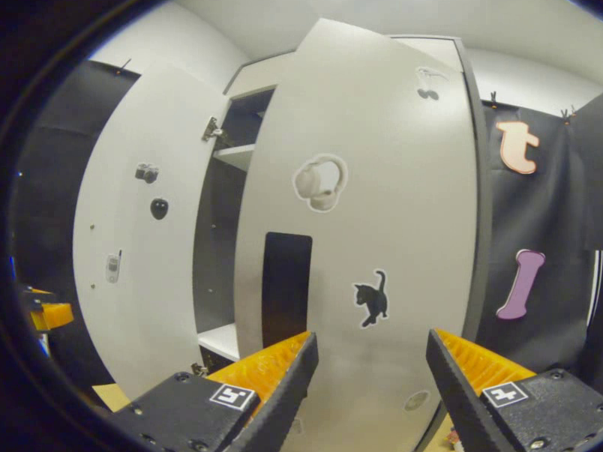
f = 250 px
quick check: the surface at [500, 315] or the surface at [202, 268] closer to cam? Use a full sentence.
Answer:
Comparing the surface at [500, 315] with the surface at [202, 268], the nearer to the camera is the surface at [202, 268].
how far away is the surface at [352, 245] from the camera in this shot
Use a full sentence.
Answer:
Looking through the camera, the surface at [352, 245] is about 27.2 centimeters away.
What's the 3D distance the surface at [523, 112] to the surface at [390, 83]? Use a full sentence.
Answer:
The 3D distance between the surface at [523, 112] and the surface at [390, 83] comes to 97.9 centimeters.
